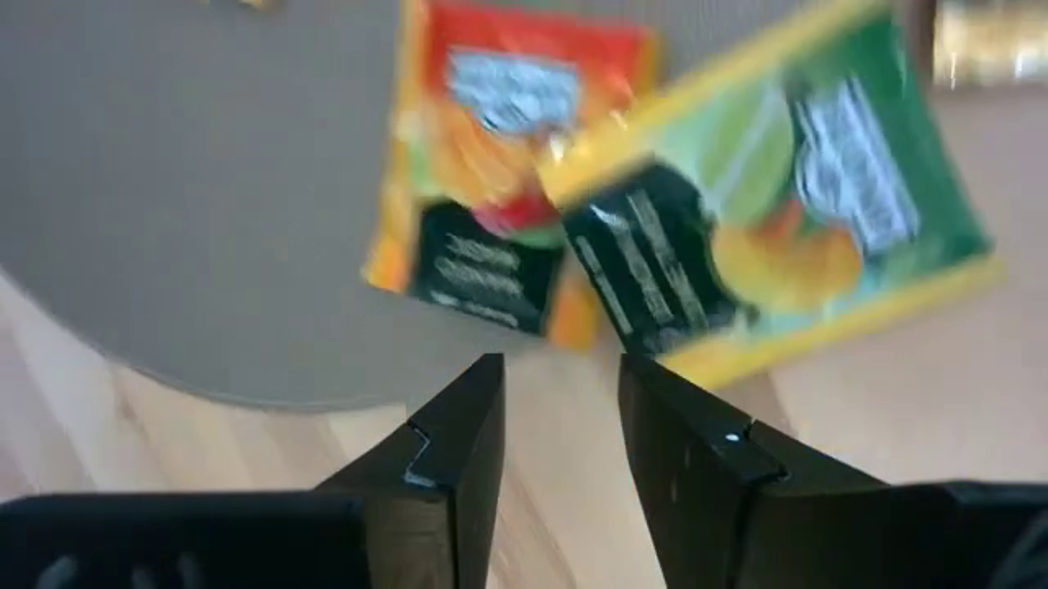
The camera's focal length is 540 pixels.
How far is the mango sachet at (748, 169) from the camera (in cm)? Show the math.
Physical size ≈ 6.2 cm
Opposite edges: (706, 71), (823, 341)
Size in pixels = √((823 − 706)² + (341 − 71)²) = 294 px
Distance from the camera = focal length × physical size / size in pixels = 540 × 6.2 / 294 = 11.4 cm
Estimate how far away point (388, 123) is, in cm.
13.9
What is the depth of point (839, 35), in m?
0.101
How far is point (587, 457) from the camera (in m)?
0.140
